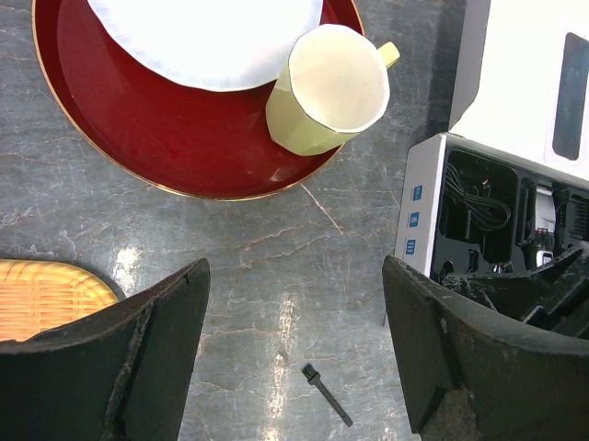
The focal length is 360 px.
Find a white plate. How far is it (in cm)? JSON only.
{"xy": [213, 45], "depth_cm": 32.6}
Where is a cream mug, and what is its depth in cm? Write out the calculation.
Location: (340, 64)
Endpoints: (309, 154), (353, 30)
Apparent span = sqrt((353 - 309)^2 + (154 - 30)^2) = 132 px
Real span ≈ 10.4 cm
Distance = focal length * real span / apparent span = 360 * 10.4 / 132 = 28.4 cm
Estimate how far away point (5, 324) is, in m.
0.276
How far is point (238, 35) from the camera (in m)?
0.337
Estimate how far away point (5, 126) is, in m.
0.297
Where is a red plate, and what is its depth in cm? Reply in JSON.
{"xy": [199, 142], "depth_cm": 34.0}
